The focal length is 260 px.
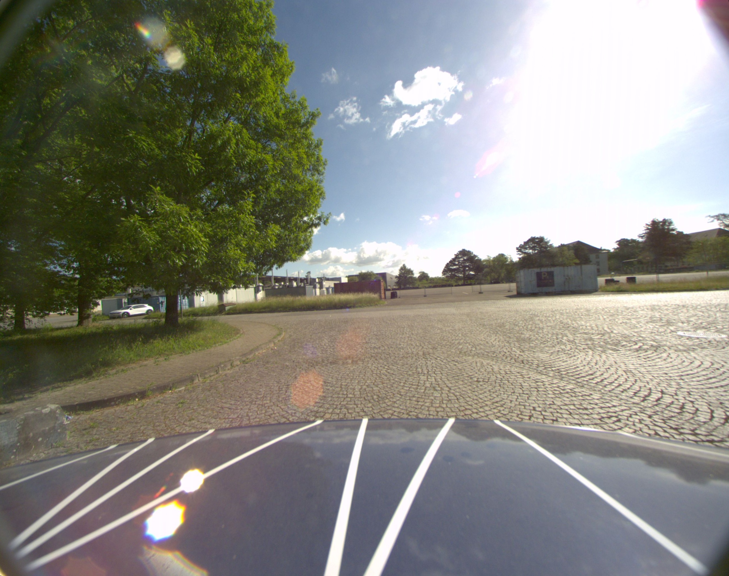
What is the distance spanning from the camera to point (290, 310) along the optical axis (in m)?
25.7

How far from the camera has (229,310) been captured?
2760 cm

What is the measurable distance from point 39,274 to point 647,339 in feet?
66.1

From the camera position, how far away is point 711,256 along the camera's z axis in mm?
78034

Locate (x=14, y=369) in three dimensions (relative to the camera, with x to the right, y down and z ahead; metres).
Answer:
(-7.59, 1.71, 5.52)

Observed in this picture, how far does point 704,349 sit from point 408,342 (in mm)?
6387

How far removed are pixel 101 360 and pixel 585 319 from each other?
15.1m

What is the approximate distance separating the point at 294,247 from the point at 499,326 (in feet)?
29.6

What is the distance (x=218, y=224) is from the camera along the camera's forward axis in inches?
251

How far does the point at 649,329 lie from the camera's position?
296 inches

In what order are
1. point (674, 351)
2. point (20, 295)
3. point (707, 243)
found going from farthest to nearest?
point (707, 243)
point (20, 295)
point (674, 351)

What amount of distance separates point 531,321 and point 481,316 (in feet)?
8.23

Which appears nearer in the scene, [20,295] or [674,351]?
[674,351]

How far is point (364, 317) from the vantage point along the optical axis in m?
15.4

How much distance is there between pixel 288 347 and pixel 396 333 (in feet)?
12.6

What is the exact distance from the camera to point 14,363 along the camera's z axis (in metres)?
6.34

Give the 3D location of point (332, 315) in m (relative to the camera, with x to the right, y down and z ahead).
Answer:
(-2.42, 1.73, 18.23)

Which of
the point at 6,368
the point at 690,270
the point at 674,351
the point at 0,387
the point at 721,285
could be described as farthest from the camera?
the point at 690,270

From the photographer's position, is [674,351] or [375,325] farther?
[375,325]

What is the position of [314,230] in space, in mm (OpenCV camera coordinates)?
(-2321, -2704, 11529)

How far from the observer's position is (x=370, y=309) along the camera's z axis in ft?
70.9

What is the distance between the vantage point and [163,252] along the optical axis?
4947 millimetres

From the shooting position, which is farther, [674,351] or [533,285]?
[533,285]
